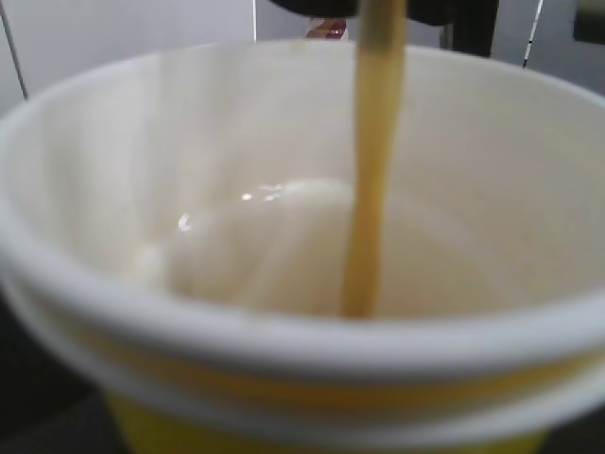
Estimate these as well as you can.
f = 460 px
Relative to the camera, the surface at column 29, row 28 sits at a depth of 40.0 centimetres.
